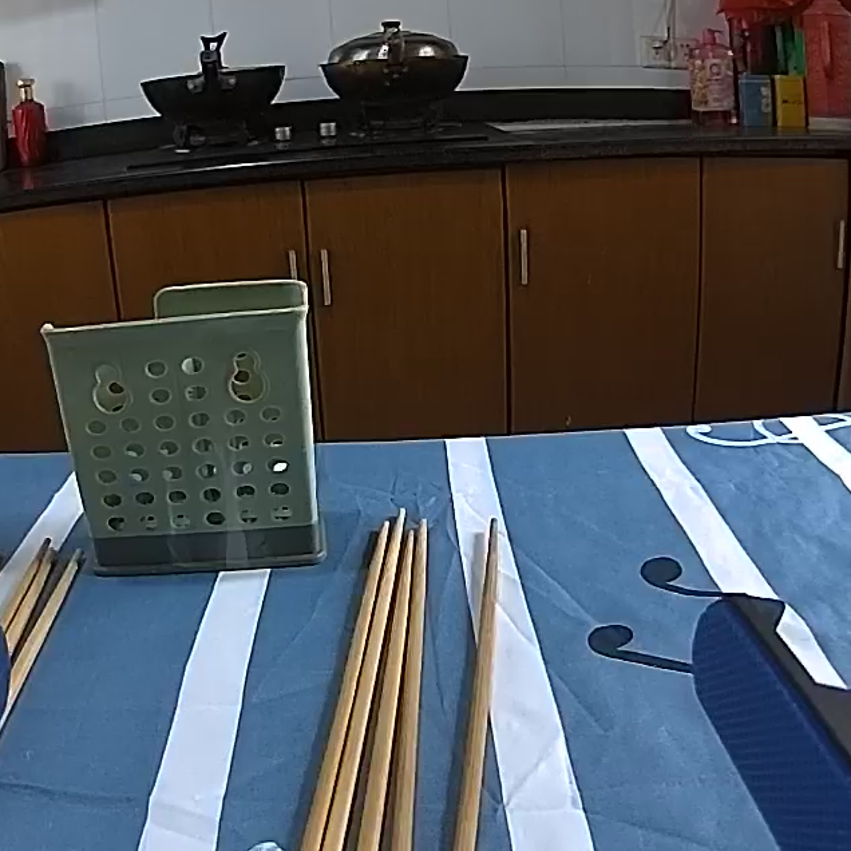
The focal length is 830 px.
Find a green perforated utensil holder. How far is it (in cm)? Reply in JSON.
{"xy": [198, 424], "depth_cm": 41.2}
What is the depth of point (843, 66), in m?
1.62
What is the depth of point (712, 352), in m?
1.65
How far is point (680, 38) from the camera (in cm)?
196.7
